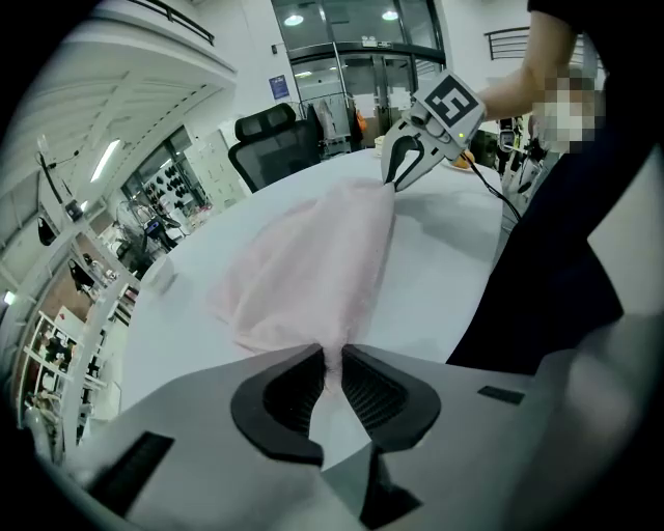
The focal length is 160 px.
does the pink towel near (322,275) sit further than 0.12 meters away from the lens
Return a boolean. Answer: true
depth from camera for the black office chair near (273,144)
Roughly is fine. Tell me briefly. Answer: 0.74 meters.
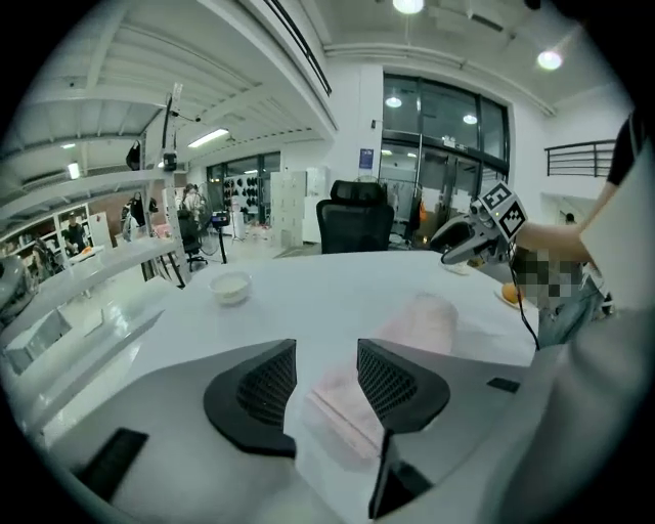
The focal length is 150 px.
does the spot at (301,378) sit further than 0.08 meters away from the lens
Return a boolean. Answer: true
depth from camera for the towel near (407,336)
Roughly is fine. Tell me briefly. Answer: 0.27 meters.
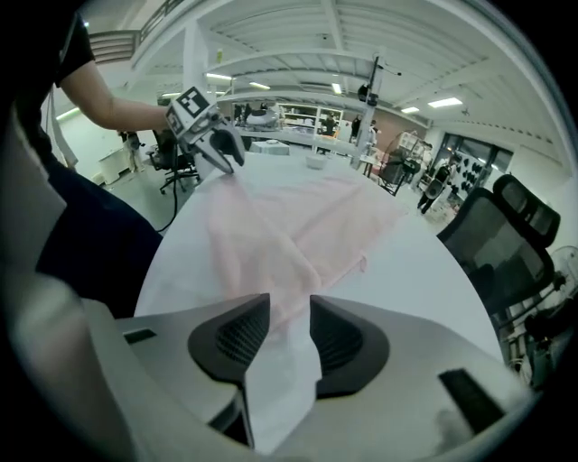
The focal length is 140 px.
does the towel near (289,226) sit further than 0.4 meters away from the lens
Return a boolean. Answer: false
depth from camera for the spot at (181,244)
Roughly is fine. Tell me briefly. Answer: 0.20 meters.
